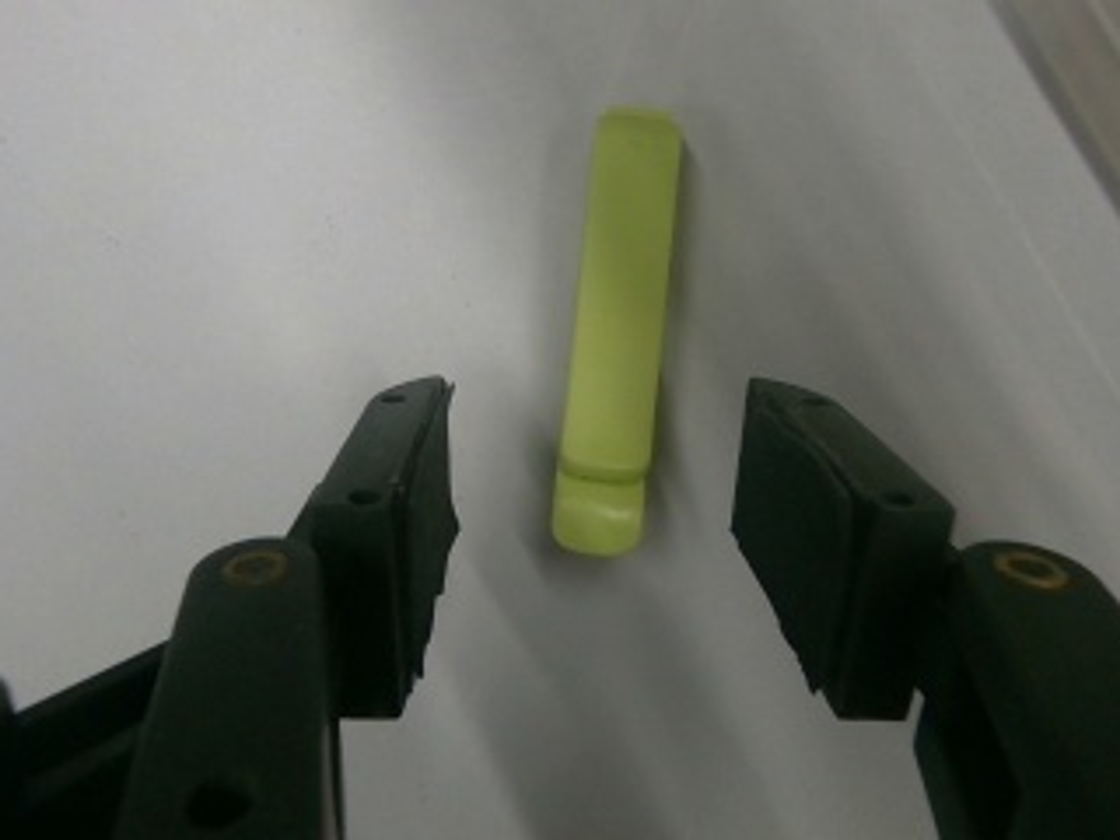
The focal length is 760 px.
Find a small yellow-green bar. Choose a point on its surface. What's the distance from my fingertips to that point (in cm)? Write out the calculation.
Where the fingertips would meet: pixel (594, 464), depth: about 11.2 cm
Small yellow-green bar: pixel (642, 145), depth: about 11.2 cm
Forward = object depth - fingertip depth = 11.2 - 11.2 = 0.0 cm
Right of the fingertips: about 0.7 cm
Down from the fingertips: about -4.7 cm
Straight-line distance = sqrt(forward^2 + right^2 + down^2) = sqrt(0.0^2 + 0.7^2 + (-4.7)^2) = 4.8 cm
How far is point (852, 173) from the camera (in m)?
0.121
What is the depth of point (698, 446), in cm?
12.0
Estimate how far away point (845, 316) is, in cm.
12.0
